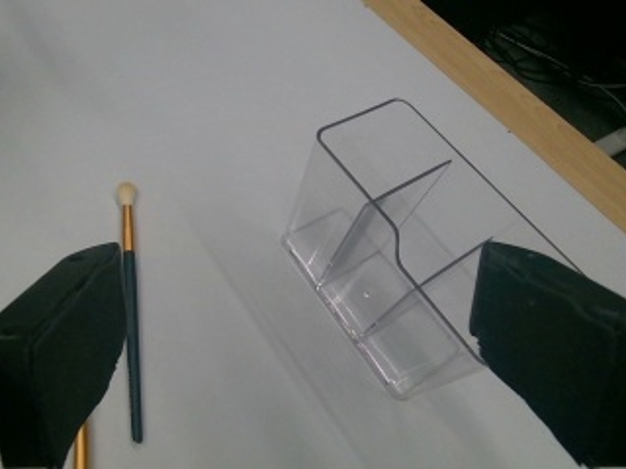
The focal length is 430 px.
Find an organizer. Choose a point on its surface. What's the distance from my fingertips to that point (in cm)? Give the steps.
Where the fingertips would meet: at (293, 259), depth ≈ 11.2 cm
Organizer: at (400, 198), depth ≈ 21.3 cm
Forward = object depth - fingertip depth = 21.3 - 11.2 = 10.1 cm
Right of the fingertips ≈ 6.2 cm
Down from the fingertips ≈ -2.5 cm
Total distance = sqrt(forward^2 + right^2 + down^2) = sqrt(10.1^2 + 6.2^2 + (-2.5)^2) = 12.1 cm
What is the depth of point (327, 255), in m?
0.243
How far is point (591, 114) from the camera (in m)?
1.529
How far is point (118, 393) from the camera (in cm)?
22.9
